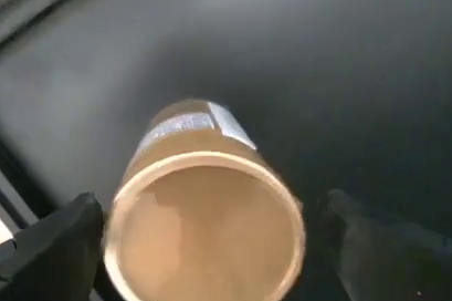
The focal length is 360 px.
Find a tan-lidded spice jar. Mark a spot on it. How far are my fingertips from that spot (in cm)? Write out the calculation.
Where the fingertips would meet: pixel (212, 211), depth ≈ 11.0 cm
Tan-lidded spice jar: pixel (203, 234), depth ≈ 11.2 cm
Forward = object depth - fingertip depth = 11.2 - 11.0 = 0.2 cm
Right of the fingertips ≈ -0.2 cm
Down from the fingertips ≈ 0.8 cm
Straight-line distance = sqrt(forward^2 + right^2 + down^2) = sqrt(0.2^2 + (-0.2)^2 + 0.8^2) = 0.8 cm
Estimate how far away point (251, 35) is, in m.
0.196
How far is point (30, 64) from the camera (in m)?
0.202
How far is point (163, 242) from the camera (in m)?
0.112
